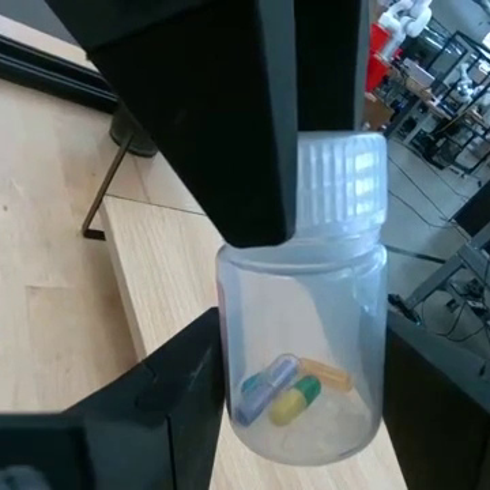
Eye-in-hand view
Q: What's the distance from my viewpoint to the ribbed white cap at <342, 157>? Reply in plain English.
A: The camera is separated from the ribbed white cap at <342, 157> by 0.074 m.
Q: What's the distance from my viewpoint to the bottle at <300, 287>? Reply in plain English.
A: The camera is separated from the bottle at <300, 287> by 0.078 m.
Q: From this photo, how wide is the bottle at <300, 287>? Reply in plain English.
A: Edge to edge, the bottle at <300, 287> spans 0.032 m.
Q: What is the longest measurement of the bottle at <300, 287>? Reply in plain English.
A: The real-world length of the bottle at <300, 287> comes to approximately 0.064 m.
